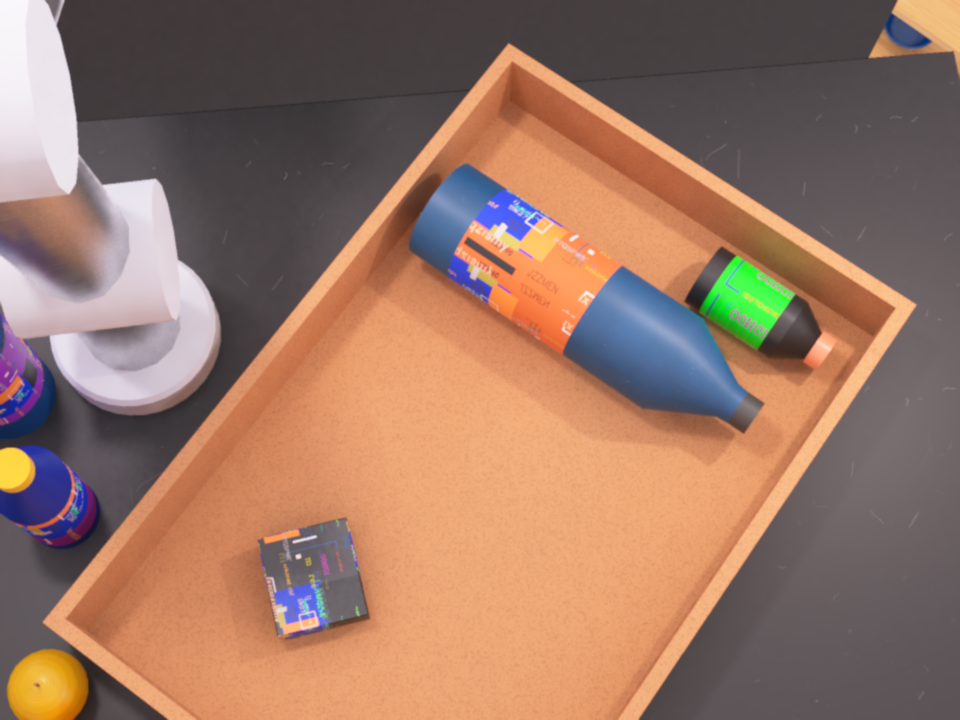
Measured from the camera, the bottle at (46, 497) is 3.7 ft away.
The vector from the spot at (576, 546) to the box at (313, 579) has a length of 0.7 ft.
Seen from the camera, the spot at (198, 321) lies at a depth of 4.1 ft.
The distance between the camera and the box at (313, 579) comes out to 3.9 ft.
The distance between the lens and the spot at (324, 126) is 4.4 ft.
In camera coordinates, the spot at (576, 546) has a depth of 4.0 ft.
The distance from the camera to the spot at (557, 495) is 4.1 ft.
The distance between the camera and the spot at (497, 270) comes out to 4.0 ft.
